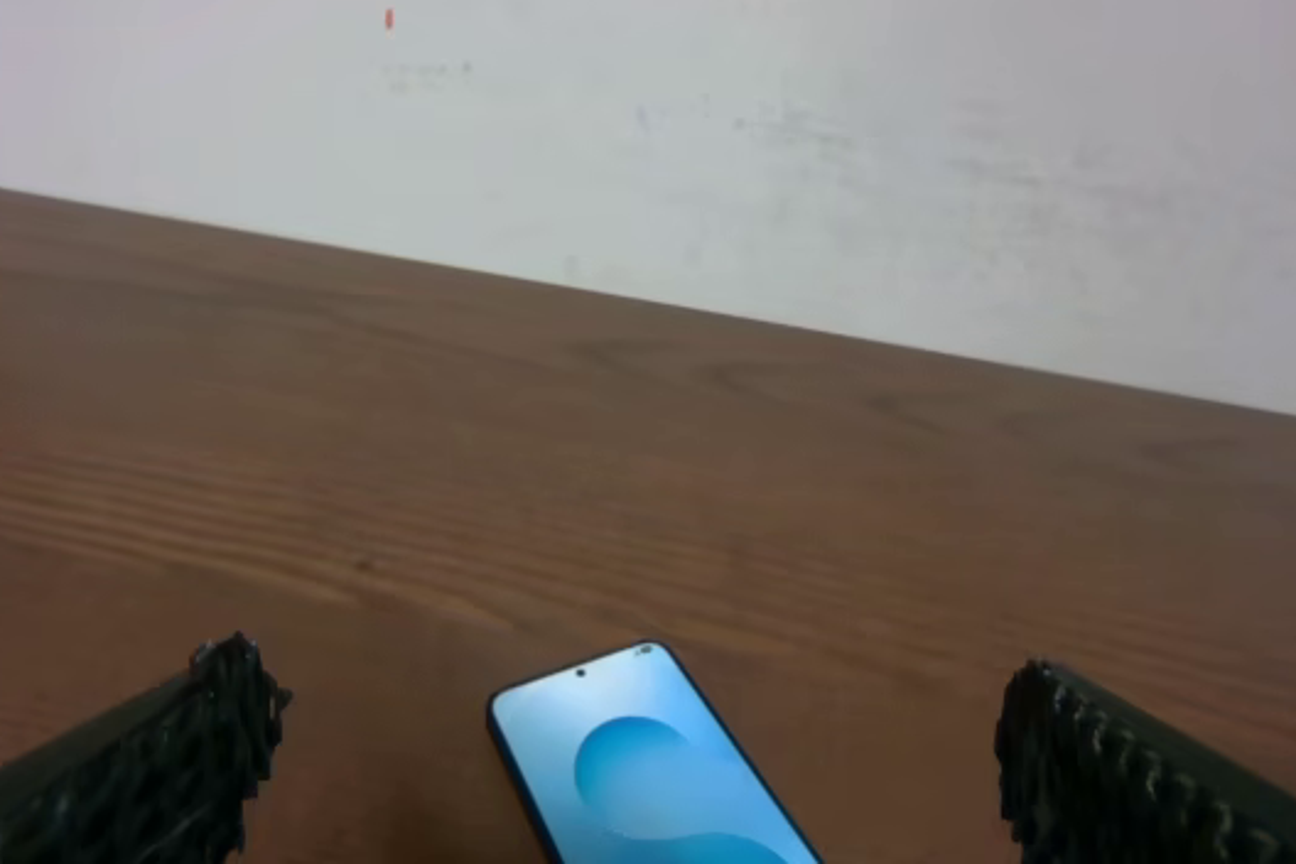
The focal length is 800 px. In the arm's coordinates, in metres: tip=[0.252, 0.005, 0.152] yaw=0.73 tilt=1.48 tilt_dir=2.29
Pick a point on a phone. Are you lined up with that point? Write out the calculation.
Phone: pixel (634, 774)
Where the gripper would land if it went straight down: below the picture
Offset right in the picture ≈ 0.026 m
Offset up in the picture ≈ 0.101 m
Picture right, in the arm's axes = (cos(yaw), sin(yaw)) = (cos(0.73), sin(0.73)) = (0.745, 0.667)
Picture up, in the arm's axes = (-sin(yaw), cos(yaw)) = (-0.667, 0.745)
Move = offset right × picture right + offset up × picture up = 0.026 × (0.745, 0.667) + 0.101 × (-0.667, 0.745) = (-0.048, 0.093) m
Goal = tip + move = (0.252, 0.005) + (-0.048, 0.093) = (0.204, 0.098) m
Length of the move = √((-0.048)² + 0.093²) = 0.105 m
Lined up (within 0.02 m)? 0.105 ≥ 0.02, so no
